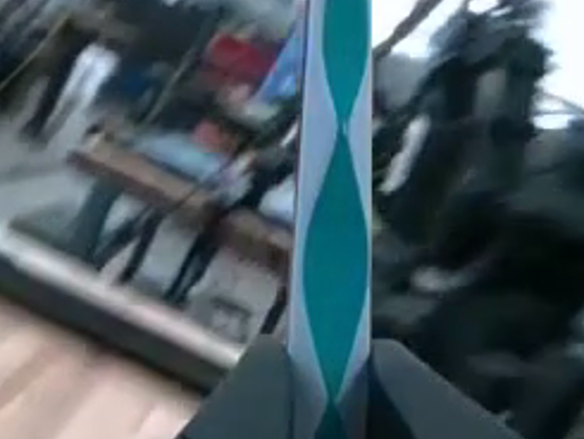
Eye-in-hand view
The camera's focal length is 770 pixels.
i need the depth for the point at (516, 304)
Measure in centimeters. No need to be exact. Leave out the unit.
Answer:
37
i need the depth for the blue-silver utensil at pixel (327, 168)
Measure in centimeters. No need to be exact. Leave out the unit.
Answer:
10
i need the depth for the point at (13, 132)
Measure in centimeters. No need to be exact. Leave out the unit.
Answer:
480
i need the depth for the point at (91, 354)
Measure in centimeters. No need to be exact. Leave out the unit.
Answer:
67
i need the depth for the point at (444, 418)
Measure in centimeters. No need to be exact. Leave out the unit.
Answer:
8
